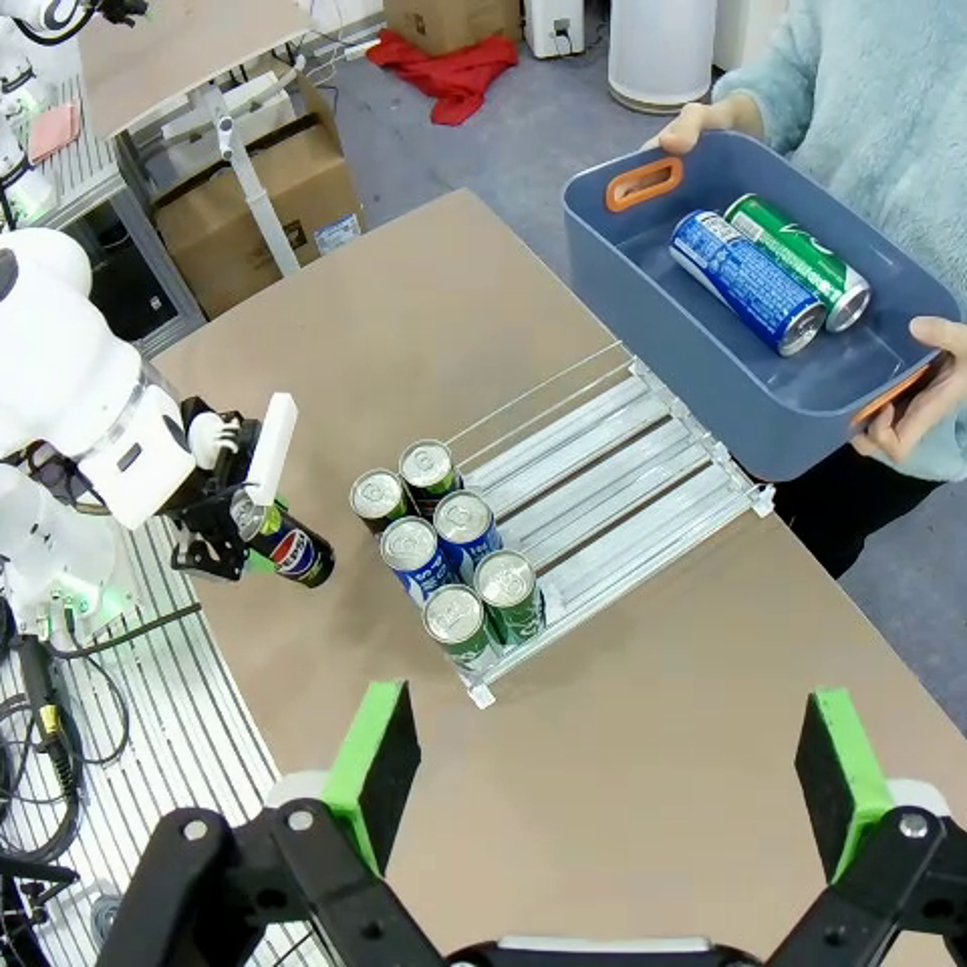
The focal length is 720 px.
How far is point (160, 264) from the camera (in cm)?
164.1
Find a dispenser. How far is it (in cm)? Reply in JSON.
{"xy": [615, 456], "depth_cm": 81.3}
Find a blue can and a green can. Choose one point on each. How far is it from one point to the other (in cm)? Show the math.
Blue can: at (742, 277), depth ~ 56.1 cm
Green can: at (798, 260), depth ~ 55.1 cm
Difference across the image ~ 4.8 cm
Depth difference = 56.1 - 55.1 = 1.0 cm
Distance = sqrt(difference across the image**2 + depth difference**2) = sqrt(4.8**2 + 1.0**2) = 4.9 cm
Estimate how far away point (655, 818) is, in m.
0.642
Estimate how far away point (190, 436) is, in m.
0.436
